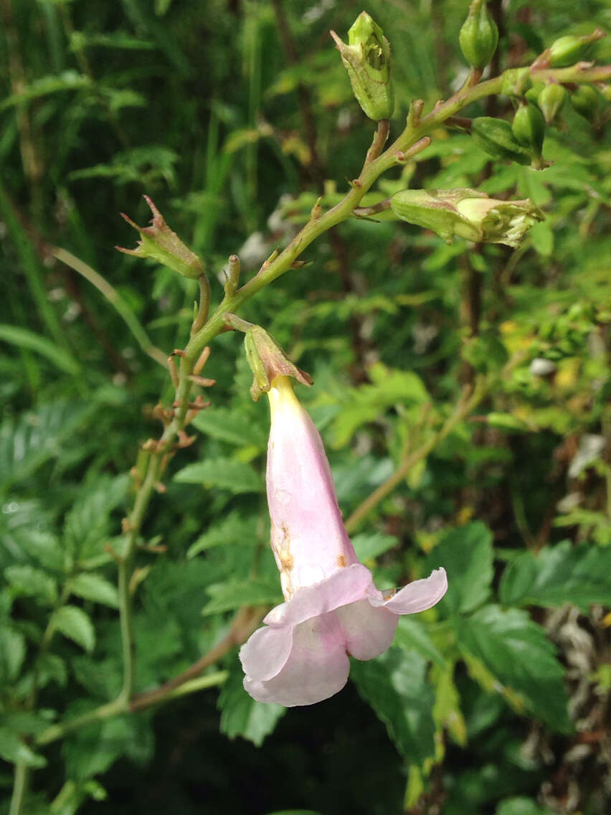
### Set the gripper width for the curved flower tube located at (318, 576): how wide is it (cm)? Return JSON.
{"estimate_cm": 2.8}

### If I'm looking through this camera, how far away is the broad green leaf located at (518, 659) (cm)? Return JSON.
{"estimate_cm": 23.2}

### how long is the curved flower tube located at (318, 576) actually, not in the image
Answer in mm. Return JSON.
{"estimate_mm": 56}

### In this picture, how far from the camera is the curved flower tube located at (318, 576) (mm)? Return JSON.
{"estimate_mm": 175}

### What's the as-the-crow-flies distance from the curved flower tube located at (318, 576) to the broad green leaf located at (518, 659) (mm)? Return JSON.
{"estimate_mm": 78}

